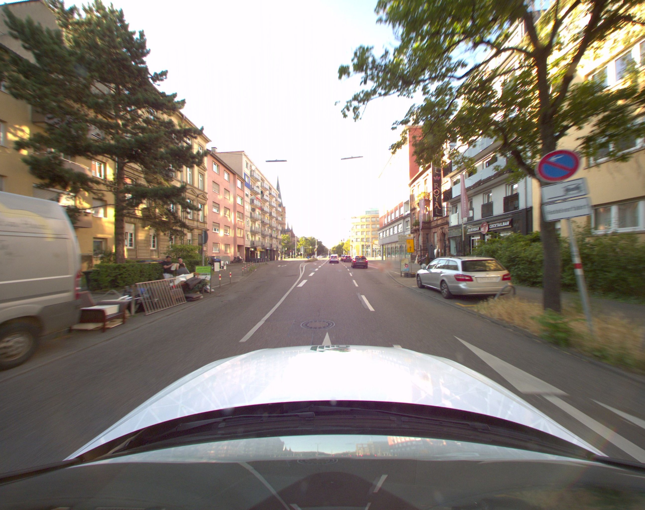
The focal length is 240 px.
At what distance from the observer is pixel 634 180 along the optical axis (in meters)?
9.02

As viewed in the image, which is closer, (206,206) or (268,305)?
(268,305)

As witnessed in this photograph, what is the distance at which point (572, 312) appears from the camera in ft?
16.7

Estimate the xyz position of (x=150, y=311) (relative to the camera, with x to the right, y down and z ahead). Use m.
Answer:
(-5.41, 1.75, 7.41)

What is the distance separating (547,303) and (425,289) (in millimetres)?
5728

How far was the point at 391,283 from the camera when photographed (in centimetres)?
1374

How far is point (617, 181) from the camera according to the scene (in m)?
9.54

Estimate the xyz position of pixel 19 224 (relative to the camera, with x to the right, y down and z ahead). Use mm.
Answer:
(-4828, -442, 3788)

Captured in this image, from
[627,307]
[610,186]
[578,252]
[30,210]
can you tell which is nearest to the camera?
[30,210]

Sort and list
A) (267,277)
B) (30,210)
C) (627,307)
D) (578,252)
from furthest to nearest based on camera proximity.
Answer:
(267,277) > (578,252) > (627,307) > (30,210)

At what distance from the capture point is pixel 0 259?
11.5 feet

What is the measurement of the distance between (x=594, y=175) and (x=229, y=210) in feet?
132

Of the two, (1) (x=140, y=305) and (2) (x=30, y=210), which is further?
(1) (x=140, y=305)

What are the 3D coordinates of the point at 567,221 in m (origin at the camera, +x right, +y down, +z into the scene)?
(11.57, -1.52, 11.60)

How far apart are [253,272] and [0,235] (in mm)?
20960

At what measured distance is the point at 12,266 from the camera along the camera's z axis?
3.64 m

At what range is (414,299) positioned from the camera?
8.44 m

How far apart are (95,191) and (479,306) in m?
16.8

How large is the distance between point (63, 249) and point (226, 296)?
241 inches

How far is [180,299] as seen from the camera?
866cm

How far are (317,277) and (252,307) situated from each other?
9124mm

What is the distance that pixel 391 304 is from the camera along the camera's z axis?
7570mm

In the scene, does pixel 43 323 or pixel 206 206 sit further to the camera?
pixel 206 206
